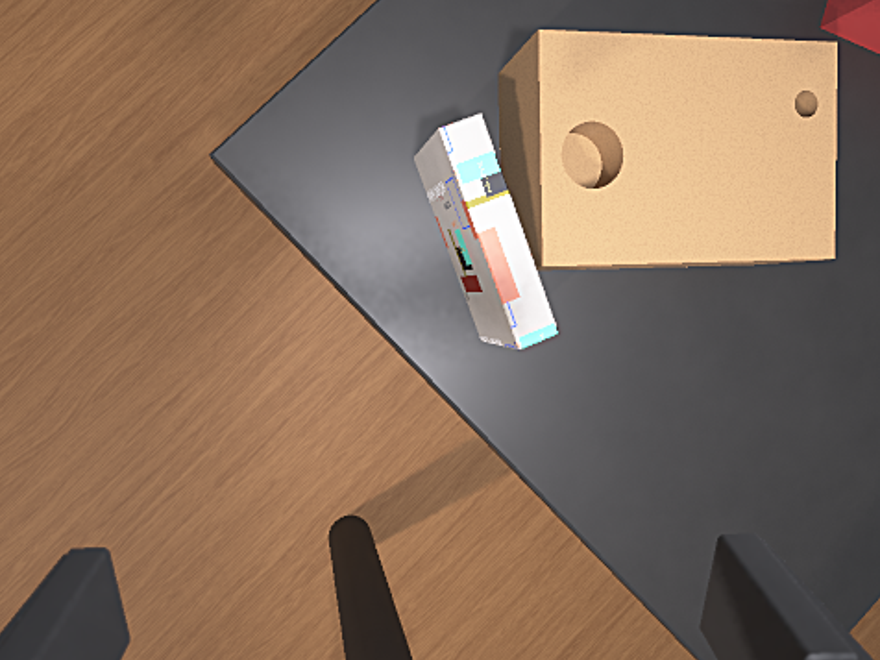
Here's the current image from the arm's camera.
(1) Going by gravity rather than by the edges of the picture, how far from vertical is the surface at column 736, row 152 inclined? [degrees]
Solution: 90
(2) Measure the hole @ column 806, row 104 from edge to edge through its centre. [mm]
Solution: 16
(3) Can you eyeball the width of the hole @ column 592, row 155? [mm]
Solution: 38
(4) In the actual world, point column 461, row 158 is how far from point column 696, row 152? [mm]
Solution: 145
